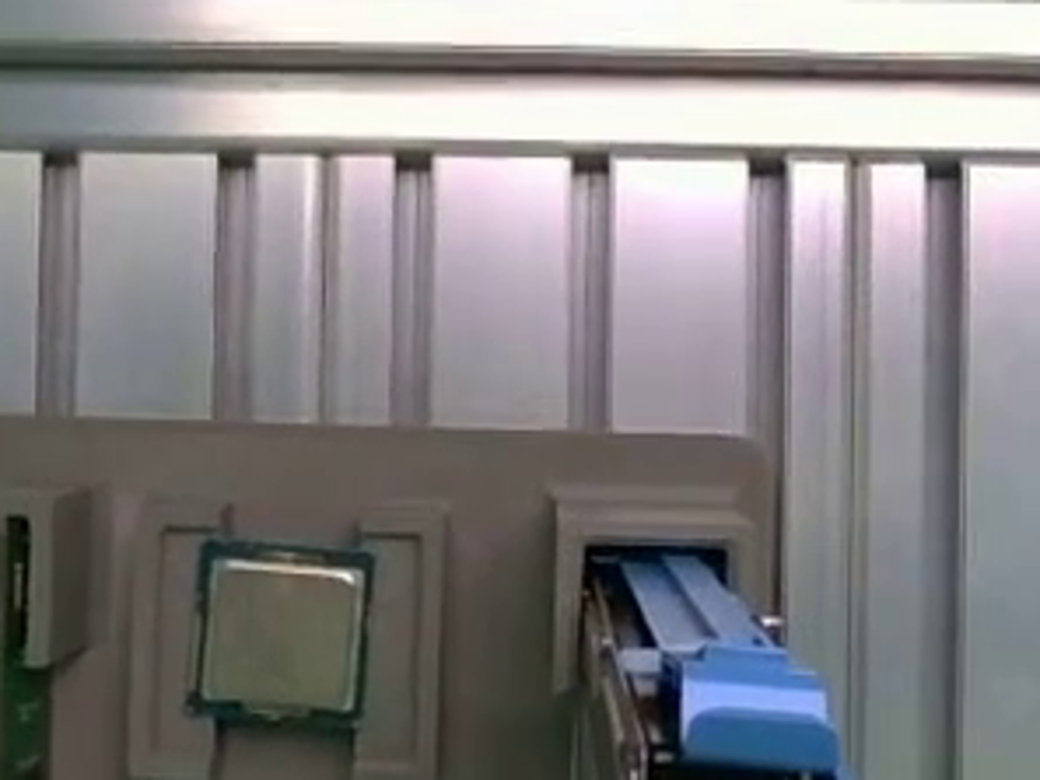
**Question:** If the robot turns its camera a little to the right, does the square processor chip near (278,634) move toward the middle of the view?
**Answer:** no

**Question:** If you stood in front of the camera looking at it, would the square processor chip near (278,634) be on your right?
**Answer:** yes

